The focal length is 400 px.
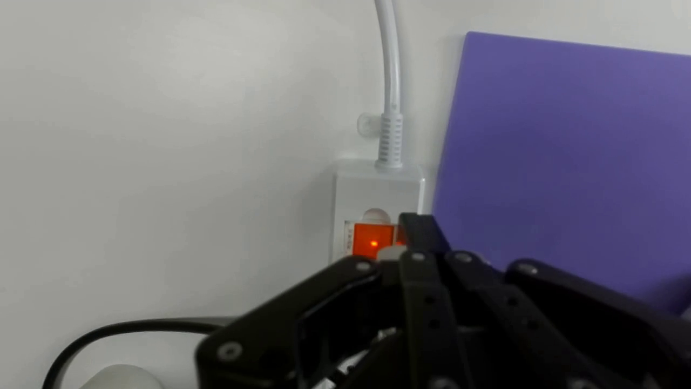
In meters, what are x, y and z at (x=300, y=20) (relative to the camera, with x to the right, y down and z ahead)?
(-0.027, -0.098, 0.221)

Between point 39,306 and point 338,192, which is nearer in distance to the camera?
point 338,192

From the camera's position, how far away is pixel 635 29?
21.6 cm

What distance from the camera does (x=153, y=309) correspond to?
27.6 centimetres

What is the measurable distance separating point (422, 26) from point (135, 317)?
0.27m

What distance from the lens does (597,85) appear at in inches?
8.83

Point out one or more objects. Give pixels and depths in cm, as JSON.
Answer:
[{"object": "switch", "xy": [370, 235], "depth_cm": 21.1}]

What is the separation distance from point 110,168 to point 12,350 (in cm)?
16.8

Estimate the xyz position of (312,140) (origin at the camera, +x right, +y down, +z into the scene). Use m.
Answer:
(-0.022, -0.034, 0.239)

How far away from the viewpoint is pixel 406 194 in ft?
0.68

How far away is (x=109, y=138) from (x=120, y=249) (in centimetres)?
7.5

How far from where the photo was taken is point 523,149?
236 millimetres

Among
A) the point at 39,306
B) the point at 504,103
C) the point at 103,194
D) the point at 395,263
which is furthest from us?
the point at 39,306

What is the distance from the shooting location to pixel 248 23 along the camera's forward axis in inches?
8.77

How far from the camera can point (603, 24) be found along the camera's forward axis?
21.6cm

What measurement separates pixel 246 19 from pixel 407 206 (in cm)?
13.7

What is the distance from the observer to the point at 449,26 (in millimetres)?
219

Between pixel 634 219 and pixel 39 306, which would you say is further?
pixel 39 306
